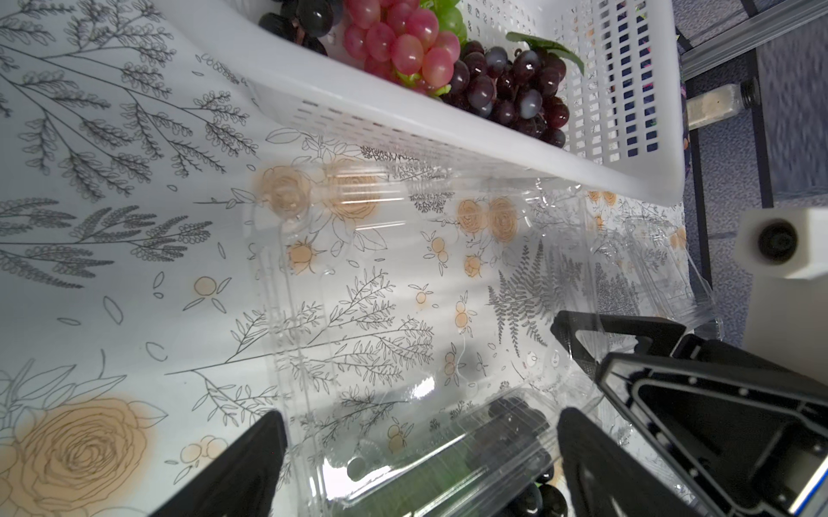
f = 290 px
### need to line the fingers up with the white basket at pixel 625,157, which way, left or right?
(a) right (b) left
a

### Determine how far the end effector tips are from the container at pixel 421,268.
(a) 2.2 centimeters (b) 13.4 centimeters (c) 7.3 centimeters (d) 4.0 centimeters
b

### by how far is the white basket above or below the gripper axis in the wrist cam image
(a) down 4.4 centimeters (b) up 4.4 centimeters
b

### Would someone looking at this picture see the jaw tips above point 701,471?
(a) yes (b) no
a

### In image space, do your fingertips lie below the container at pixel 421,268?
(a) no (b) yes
b

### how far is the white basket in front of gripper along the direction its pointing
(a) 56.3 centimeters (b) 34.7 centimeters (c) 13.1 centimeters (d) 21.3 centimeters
d

